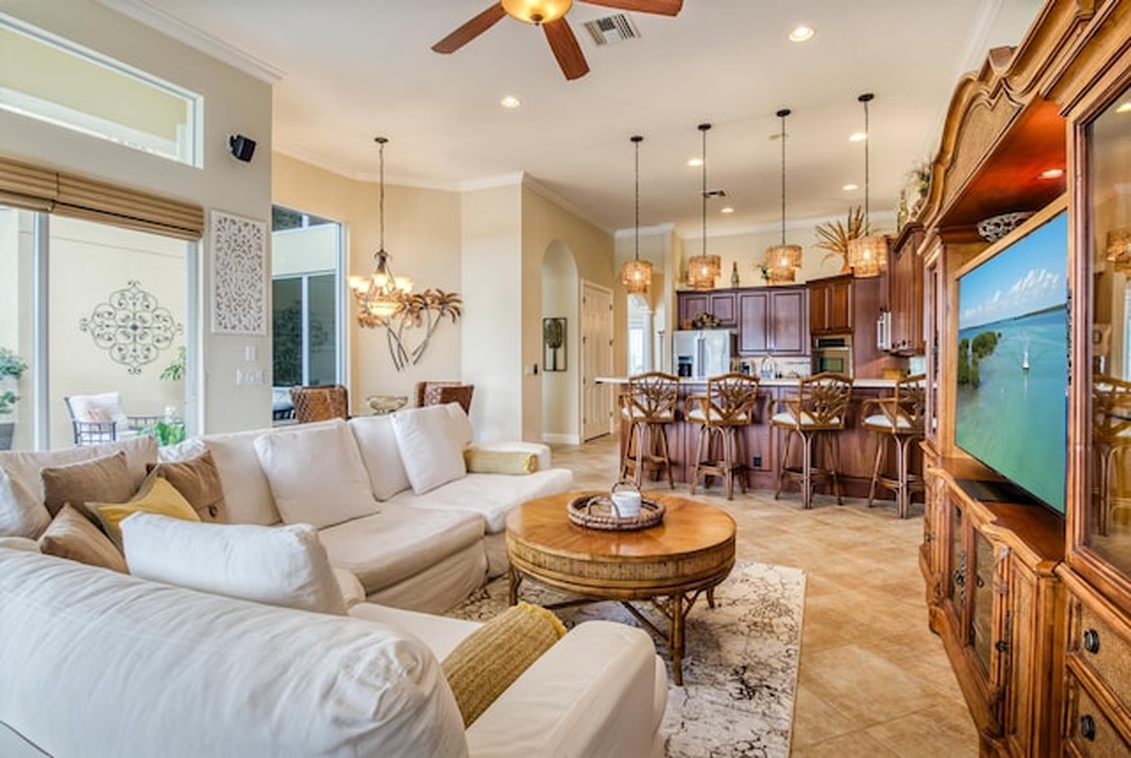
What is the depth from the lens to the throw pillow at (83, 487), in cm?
171.3
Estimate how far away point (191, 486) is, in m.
2.070
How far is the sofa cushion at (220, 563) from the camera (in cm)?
96.8
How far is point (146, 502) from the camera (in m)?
1.740
